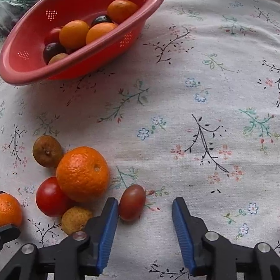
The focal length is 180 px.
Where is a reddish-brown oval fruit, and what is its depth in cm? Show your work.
Location: (132, 202)
Edge pixels: (126, 222), (137, 184)
Apparent size = sqrt((137 - 126)^2 + (222 - 184)^2) = 40 px
Actual size ≈ 2.8 cm
Distance = focal length * actual size / apparent size = 180 * 2.8 / 40 = 12.6 cm
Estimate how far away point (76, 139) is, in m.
0.15
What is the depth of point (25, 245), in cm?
6.4
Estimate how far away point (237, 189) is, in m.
0.12
